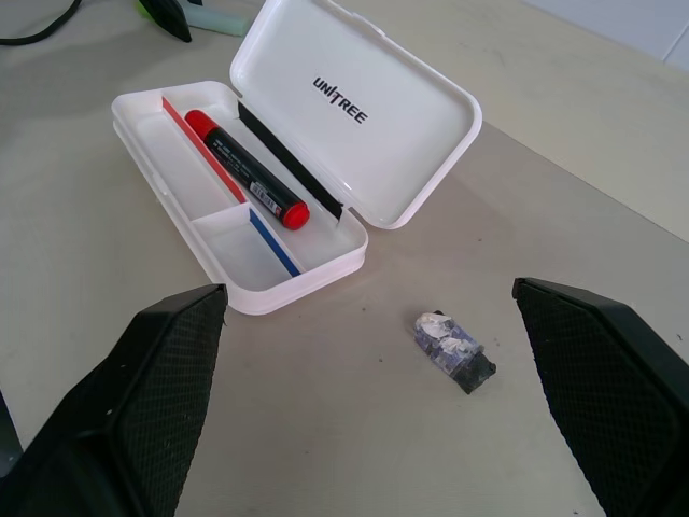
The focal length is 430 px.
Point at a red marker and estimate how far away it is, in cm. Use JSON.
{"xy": [245, 172], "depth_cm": 26.6}
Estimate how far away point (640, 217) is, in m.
0.320
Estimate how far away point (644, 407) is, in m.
0.060
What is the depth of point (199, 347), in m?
0.083
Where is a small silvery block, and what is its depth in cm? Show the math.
Pixel: (451, 344)
Edge pixels: (418, 318), (485, 380)
Apparent size = √((485 - 418)² + (380 - 318)²) = 91 px
True size ≈ 4.2 cm
Depth = focal length · true size / apparent size = 430 · 4.2 / 91 = 19.8 cm
